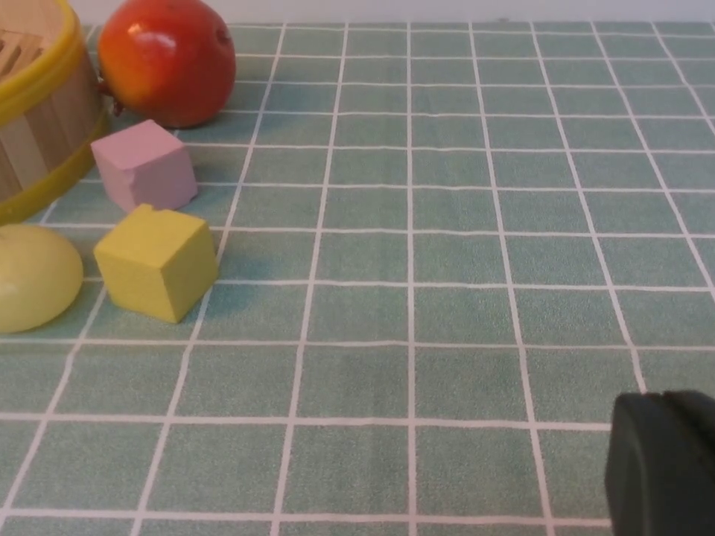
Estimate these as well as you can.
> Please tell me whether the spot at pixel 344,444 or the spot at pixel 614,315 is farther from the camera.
spot at pixel 614,315
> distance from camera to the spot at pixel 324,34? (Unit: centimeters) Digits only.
52.3
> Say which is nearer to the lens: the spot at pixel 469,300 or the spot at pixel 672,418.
spot at pixel 672,418
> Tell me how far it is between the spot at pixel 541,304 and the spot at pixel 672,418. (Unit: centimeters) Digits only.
21.3
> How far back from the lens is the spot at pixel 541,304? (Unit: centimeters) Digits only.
30.5
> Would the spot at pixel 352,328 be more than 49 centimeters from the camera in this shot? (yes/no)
no
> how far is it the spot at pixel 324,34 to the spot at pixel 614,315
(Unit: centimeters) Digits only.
33.2
